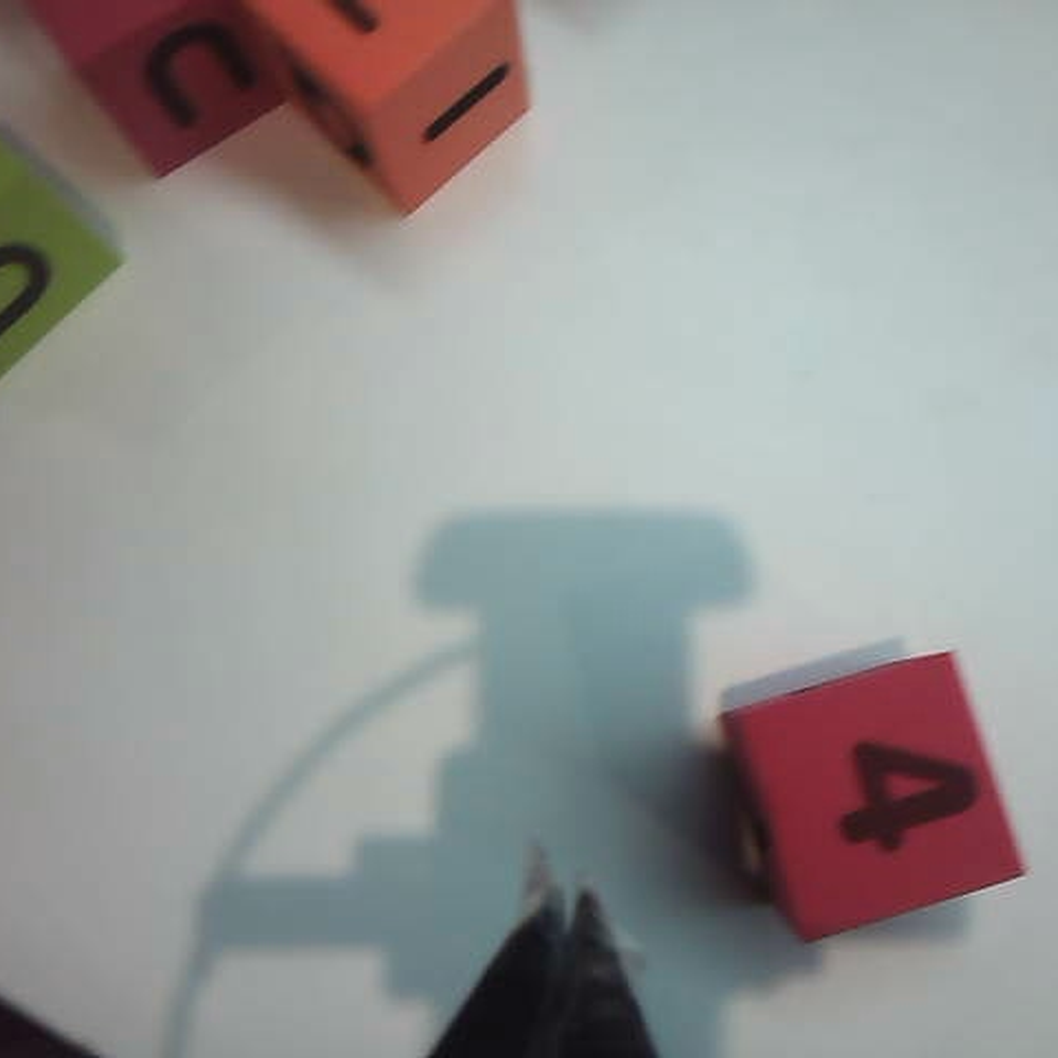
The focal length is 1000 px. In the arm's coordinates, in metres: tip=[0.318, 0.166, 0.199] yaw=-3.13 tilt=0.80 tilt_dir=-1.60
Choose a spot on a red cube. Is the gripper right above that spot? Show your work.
Red cube: pixel (869, 781)
Going straight down, the gripper lands at: (601, 826)
Gap right in the image ≈ 0.059 m
Gap up in the image ≈ 0.013 m
Image right, in the arm's axes = (cos(yaw), sin(yaw)) = (cos(-3.13), sin(-3.13)) = (-1.000, -0.012)
Image up, in the arm's axes = (-sin(yaw), cos(yaw)) = (0.012, -1.000)
Move = gap right × image right + gap up × image up = 0.059 × (-1.000, -0.012) + 0.013 × (0.012, -1.000) = (-0.059, -0.014) m
New position = tip + move = (0.318, 0.166) + (-0.059, -0.014) = (0.259, 0.152) m
Length of the move = √((-0.059)² + (-0.014)²) = 0.061 m
Lined up (within 0.02 m)? 0.061 ≥ 0.02, so no
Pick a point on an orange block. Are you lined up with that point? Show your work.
Orange block: pixel (413, 82)
Going straight down, the gripper lands at: (601, 826)
Gap right in the image ≈ -0.052 m
Gap up in the image ≈ 0.179 m
Image right, in the arm's axes = (cos(yaw), sin(yaw)) = (cos(-3.13), sin(-3.13)) = (-1.000, -0.012)
Image up, in the arm's axes = (-sin(yaw), cos(yaw)) = (0.012, -1.000)
Move = gap right × image right + gap up × image up = -0.052 × (-1.000, -0.012) + 0.179 × (0.012, -1.000) = (0.054, -0.178) m
New position = tip + move = (0.318, 0.166) + (0.054, -0.178) = (0.372, -0.012) m
Length of the move = √(0.054² + (-0.178)²) = 0.186 m
Lined up (within 0.02 m)? 0.186 ≥ 0.02, so no
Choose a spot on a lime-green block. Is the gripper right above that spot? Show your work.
Lime-green block: pixel (25, 258)
Going straight down, the gripper lands at: (601, 826)
Gap right in the image ≈ -0.151 m
Gap up in the image ≈ 0.139 m
Image right, in the arm's axes = (cos(yaw), sin(yaw)) = (cos(-3.13), sin(-3.13)) = (-1.000, -0.012)
Image up, in the arm's axes = (-sin(yaw), cos(yaw)) = (0.012, -1.000)
Move = gap right × image right + gap up × image up = -0.151 × (-1.000, -0.012) + 0.139 × (0.012, -1.000) = (0.153, -0.137) m
New position = tip + move = (0.318, 0.166) + (0.153, -0.137) = (0.471, 0.029) m
Length of the move = √(0.153² + (-0.137)²) = 0.205 m
Lined up (within 0.02 m)? 0.205 ≥ 0.02, so no
